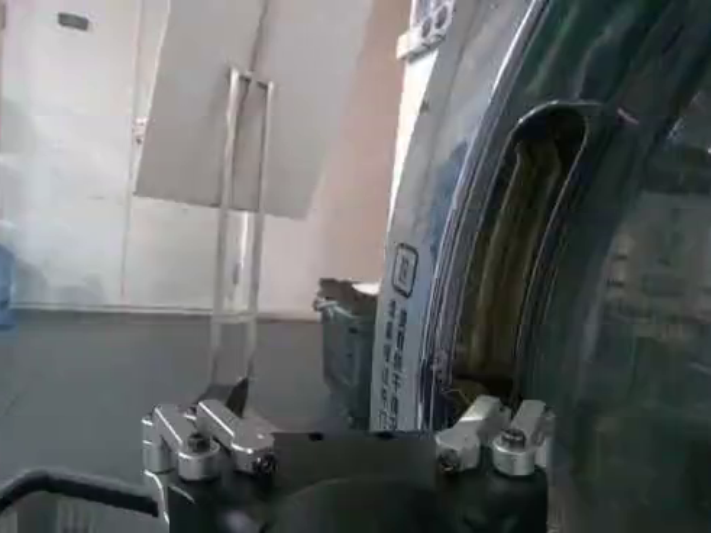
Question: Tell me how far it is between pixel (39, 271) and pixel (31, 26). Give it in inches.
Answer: 62.2 in.

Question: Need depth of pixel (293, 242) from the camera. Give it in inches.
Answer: 137.0 in.

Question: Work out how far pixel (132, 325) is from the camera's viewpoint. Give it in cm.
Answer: 289.8 cm.

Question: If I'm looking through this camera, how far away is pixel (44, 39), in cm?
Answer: 296.8 cm.

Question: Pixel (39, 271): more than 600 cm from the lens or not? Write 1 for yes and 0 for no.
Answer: 0

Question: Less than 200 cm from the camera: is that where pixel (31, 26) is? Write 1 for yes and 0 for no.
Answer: 0

